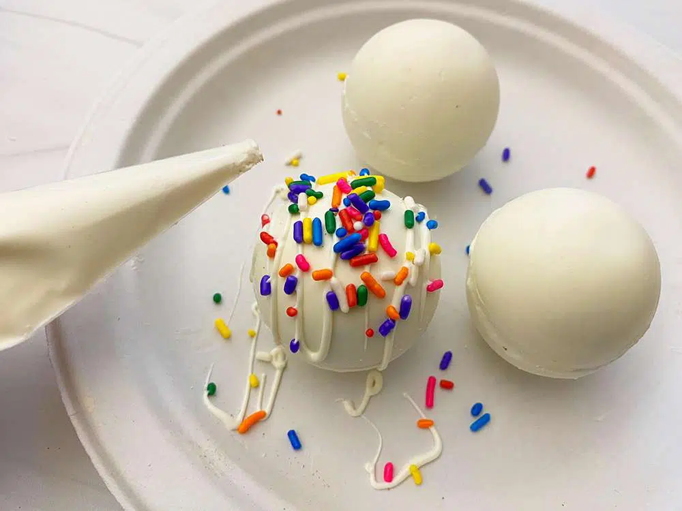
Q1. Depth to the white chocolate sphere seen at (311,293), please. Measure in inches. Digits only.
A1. 11.0

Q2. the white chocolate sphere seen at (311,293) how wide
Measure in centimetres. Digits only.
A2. 6.0

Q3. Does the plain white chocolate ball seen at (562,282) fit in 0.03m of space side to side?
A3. Nope

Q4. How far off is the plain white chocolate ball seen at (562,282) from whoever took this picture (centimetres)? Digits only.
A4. 27.7

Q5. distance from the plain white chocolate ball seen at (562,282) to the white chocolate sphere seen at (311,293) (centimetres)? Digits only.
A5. 7.8

